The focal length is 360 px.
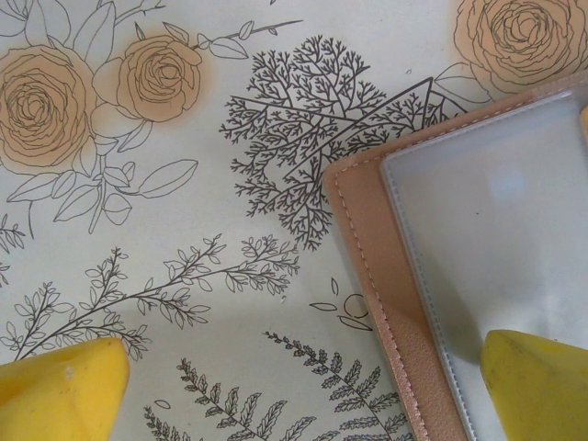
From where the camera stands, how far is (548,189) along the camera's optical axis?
0.096 metres

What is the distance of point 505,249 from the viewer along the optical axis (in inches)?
3.87

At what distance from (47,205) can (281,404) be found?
97 mm

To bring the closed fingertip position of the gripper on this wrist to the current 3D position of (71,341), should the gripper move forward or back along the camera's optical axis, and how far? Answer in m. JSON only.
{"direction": "forward", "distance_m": 0.020}

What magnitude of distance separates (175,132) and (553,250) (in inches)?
4.43

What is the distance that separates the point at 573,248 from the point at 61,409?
128 mm

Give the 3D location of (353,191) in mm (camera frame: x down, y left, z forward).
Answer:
(-8, -16, 102)

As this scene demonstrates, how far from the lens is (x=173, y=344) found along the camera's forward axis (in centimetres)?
11.0

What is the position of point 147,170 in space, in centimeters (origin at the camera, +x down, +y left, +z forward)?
(-1.6, 4.6, 10.9)

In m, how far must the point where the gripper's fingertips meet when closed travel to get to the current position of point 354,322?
0.019

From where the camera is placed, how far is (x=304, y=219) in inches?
4.13

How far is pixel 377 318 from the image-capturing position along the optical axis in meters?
0.101

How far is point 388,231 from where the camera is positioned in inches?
4.01

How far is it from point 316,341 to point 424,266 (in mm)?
38

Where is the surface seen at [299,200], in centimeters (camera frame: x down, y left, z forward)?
(-0.6, -0.1, 10.5)

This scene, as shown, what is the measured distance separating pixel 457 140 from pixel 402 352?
6.1 cm

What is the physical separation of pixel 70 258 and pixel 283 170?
74 mm

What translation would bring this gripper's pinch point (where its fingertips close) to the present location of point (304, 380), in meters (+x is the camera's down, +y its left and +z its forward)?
(0.013, 0.000, 0.013)

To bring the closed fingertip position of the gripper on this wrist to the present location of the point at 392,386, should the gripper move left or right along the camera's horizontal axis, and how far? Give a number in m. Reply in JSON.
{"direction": "right", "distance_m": 0.026}

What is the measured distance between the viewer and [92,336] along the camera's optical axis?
113 millimetres

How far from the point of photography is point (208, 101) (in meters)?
0.107

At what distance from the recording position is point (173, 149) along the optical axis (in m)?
0.108
